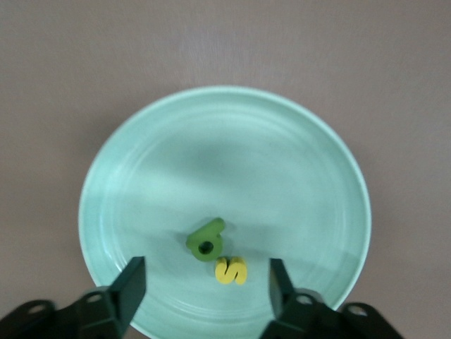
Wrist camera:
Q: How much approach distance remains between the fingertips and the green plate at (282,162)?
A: Around 3.9cm to go.
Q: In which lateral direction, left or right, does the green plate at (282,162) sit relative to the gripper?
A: The green plate at (282,162)? right.
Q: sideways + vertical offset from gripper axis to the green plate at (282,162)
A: Shift 5.1cm right and 6.1cm up.
